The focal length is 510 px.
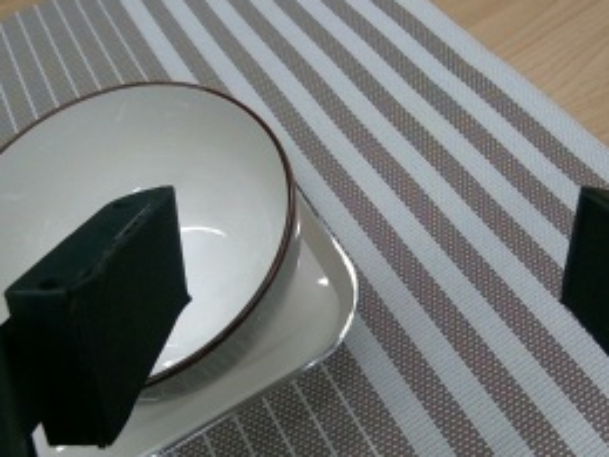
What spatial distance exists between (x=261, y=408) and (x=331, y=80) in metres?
0.174

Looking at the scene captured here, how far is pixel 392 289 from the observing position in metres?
0.211

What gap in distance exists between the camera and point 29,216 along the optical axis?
19.6cm

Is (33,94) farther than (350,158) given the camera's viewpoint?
Yes

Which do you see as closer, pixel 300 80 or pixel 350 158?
pixel 350 158

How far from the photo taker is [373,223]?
22.9 cm

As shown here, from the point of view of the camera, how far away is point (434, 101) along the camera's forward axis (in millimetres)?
258

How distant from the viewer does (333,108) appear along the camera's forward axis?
0.880 feet

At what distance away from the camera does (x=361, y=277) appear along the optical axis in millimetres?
216

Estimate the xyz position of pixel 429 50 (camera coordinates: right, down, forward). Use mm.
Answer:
(70, -99, 278)

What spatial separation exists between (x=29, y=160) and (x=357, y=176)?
135 millimetres

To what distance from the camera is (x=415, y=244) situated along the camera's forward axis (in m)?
0.219

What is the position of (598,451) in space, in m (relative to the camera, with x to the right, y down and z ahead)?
(0.102, 0.077, 0.166)

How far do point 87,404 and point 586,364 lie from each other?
175 mm

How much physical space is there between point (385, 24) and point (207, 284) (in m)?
0.183

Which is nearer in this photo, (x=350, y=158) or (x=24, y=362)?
(x=24, y=362)

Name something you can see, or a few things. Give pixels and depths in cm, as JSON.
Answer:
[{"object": "striped placemat", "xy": [481, 223], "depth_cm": 21.9}, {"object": "white square plate", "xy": [317, 305], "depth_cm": 20.7}]

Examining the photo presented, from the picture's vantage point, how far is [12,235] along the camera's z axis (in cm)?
19.1
